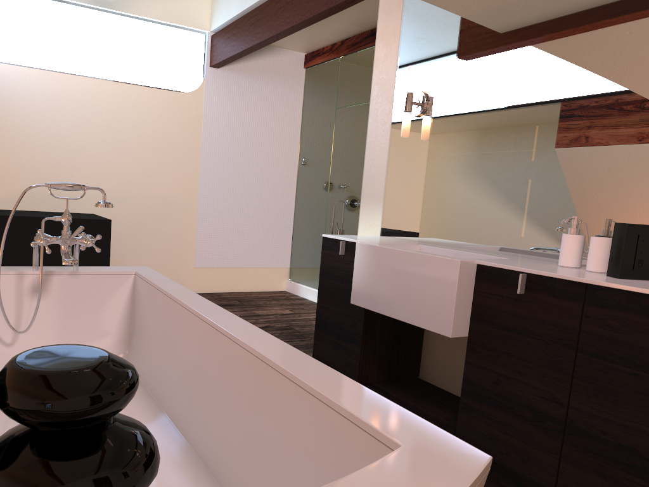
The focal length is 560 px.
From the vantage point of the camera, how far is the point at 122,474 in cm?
49

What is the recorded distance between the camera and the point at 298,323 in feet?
15.2

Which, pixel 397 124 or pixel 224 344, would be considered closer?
pixel 224 344

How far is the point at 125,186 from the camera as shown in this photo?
16.9ft

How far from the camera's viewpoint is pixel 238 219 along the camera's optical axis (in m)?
5.75

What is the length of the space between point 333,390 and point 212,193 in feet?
15.5

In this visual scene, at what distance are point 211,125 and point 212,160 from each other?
0.34 meters

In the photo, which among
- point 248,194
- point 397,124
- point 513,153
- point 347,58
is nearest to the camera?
point 513,153

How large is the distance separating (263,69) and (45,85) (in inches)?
80.0

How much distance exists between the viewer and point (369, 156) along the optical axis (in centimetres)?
310

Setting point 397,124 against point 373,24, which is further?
point 373,24

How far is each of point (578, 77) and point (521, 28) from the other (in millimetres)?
369

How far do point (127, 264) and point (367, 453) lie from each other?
4734 mm

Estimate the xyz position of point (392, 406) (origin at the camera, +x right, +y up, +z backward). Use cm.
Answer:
(12, -25, -102)

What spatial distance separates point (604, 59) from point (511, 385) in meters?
1.15

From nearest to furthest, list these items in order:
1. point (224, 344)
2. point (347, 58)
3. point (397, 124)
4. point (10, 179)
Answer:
point (224, 344) → point (397, 124) → point (10, 179) → point (347, 58)

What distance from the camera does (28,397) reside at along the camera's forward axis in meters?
0.46

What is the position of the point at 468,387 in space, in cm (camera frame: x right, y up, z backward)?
(50, -42, -195)

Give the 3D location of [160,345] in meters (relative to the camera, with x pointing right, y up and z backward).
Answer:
(-0.60, -0.29, -2.04)

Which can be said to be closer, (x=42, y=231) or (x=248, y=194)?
(x=42, y=231)

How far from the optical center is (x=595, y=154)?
6.35 ft

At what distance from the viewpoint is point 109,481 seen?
0.48 m

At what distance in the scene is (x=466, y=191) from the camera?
2452mm
